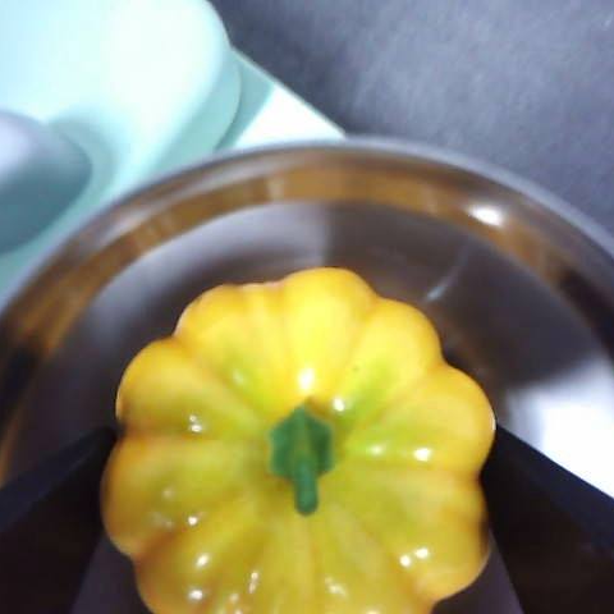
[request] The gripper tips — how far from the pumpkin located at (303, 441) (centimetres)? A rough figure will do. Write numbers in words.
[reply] Four centimetres.
